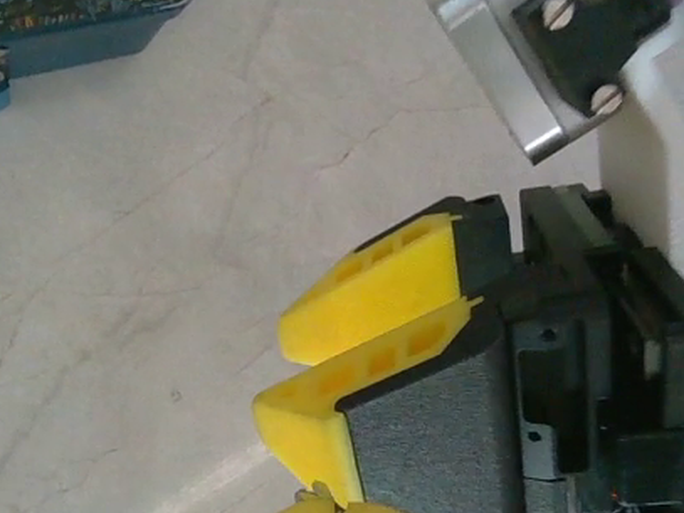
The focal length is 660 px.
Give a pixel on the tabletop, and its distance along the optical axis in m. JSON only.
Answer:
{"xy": [63, 305], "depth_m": 0.304}

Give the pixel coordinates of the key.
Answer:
(321,493)

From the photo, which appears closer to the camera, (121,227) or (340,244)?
(121,227)

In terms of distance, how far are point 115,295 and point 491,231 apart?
0.200 metres

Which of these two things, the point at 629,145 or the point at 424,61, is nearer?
the point at 629,145

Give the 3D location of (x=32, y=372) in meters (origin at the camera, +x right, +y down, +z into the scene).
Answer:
(-0.142, 0.053, 0.298)

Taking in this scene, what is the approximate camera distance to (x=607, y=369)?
0.132 m

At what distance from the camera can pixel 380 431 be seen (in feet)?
0.447

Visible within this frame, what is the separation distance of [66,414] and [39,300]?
55 mm

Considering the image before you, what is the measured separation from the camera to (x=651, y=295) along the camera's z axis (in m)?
0.132

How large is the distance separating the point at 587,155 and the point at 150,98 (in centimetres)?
30.6

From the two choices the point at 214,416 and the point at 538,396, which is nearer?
the point at 538,396

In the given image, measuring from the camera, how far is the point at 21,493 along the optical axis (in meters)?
0.295

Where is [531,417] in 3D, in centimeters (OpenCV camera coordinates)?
(4.1, 3.5, 14.0)

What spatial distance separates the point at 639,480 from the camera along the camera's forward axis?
130mm

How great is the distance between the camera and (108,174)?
314mm

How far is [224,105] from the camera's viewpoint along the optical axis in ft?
1.123

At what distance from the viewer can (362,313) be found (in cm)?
19.8

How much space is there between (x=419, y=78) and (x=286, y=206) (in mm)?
118
